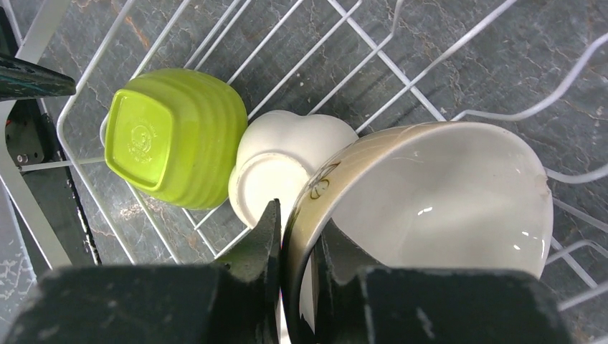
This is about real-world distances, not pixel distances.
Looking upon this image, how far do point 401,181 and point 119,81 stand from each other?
0.965 feet

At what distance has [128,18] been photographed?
295mm

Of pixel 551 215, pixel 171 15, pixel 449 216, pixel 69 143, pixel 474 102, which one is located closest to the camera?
pixel 551 215

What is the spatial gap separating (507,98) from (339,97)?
0.104 metres

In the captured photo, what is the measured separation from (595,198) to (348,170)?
16.5 cm

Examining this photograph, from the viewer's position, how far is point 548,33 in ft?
0.569

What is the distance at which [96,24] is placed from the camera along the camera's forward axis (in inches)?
12.30

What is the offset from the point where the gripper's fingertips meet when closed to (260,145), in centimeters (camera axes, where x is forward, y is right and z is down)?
(2.8, -2.2, -3.2)

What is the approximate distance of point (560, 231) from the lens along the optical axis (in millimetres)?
179

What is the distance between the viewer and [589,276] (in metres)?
0.176

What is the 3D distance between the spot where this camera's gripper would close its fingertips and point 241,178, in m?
0.048

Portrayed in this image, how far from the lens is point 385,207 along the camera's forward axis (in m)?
0.161

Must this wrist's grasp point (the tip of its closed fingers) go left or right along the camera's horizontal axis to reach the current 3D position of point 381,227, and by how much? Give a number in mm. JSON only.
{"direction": "right", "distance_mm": 43}

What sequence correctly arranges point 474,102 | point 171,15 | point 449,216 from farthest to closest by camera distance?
point 171,15 > point 474,102 > point 449,216

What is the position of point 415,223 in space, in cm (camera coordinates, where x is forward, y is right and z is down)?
(16.5, 6.0, 2.7)

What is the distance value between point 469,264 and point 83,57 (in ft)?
1.295

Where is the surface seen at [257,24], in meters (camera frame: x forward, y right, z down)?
(0.243, -0.035, -0.117)

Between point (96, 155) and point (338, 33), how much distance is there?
0.281 m

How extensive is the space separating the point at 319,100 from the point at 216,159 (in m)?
0.085

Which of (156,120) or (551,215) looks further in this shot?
(156,120)

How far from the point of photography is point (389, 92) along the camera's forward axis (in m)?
0.209

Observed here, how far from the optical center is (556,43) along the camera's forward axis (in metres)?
0.172

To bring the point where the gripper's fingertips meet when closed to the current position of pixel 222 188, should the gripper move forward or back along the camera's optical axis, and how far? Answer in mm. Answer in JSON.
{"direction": "forward", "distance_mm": 73}

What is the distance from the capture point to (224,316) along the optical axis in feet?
0.135

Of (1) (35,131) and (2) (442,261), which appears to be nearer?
(2) (442,261)

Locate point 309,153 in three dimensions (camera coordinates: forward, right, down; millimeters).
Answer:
(169, 4, -11)

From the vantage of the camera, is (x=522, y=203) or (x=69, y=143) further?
(x=69, y=143)
